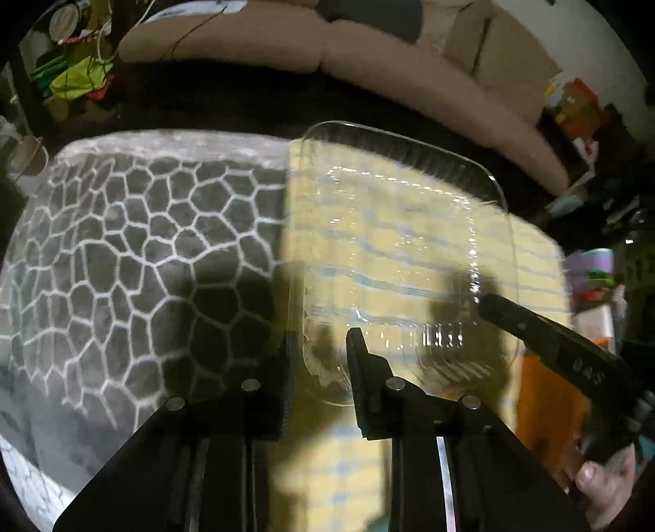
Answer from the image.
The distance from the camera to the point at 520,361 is 22 centimeters.
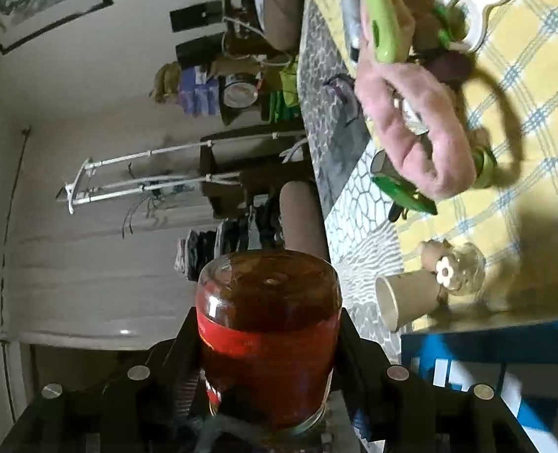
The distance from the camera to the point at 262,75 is 140 centimeters.
